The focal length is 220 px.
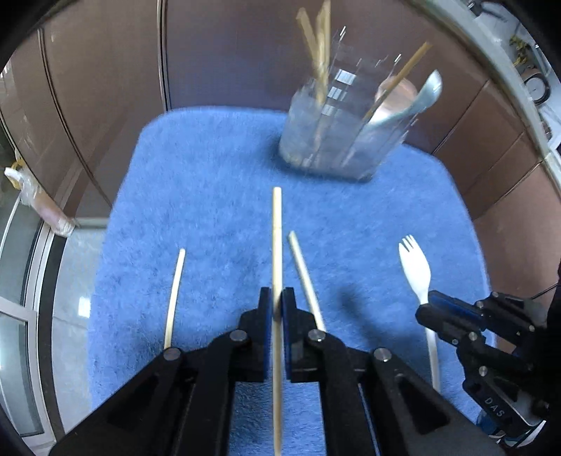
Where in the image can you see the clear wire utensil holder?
[346, 133]

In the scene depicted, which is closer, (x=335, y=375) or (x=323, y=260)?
(x=335, y=375)

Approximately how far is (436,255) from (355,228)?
0.14 meters

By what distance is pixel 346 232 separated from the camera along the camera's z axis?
0.746 feet

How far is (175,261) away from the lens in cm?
17.8

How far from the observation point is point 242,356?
71 mm

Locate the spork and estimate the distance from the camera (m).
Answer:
[415, 266], 0.126 m

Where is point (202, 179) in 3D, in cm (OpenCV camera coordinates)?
(-8.4, -6.2, 22.3)

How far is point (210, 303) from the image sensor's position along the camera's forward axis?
0.555ft

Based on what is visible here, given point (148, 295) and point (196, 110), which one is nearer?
point (148, 295)

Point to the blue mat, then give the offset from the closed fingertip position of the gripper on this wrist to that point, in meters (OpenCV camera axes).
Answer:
[210, 182], offset (-0.073, -0.094, 0.093)

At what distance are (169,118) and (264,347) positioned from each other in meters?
0.33

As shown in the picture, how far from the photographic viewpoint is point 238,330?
8.1cm

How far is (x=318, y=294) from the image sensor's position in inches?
7.48

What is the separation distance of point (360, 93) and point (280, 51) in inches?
5.31

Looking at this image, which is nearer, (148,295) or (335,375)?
(335,375)

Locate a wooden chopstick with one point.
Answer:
(277, 238)

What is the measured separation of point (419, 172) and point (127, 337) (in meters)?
0.48

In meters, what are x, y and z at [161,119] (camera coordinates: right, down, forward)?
(-0.177, -0.177, 0.259)

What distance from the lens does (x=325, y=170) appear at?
251 mm

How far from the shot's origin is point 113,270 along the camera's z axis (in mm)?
160
